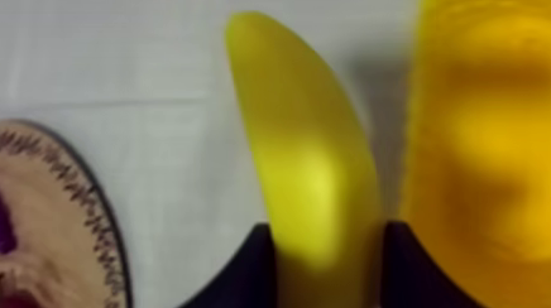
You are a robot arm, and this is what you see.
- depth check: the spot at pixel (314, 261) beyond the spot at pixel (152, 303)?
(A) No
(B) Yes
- A
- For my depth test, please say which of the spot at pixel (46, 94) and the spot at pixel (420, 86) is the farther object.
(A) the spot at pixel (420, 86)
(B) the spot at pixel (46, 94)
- B
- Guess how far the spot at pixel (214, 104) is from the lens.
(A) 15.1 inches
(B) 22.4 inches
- A
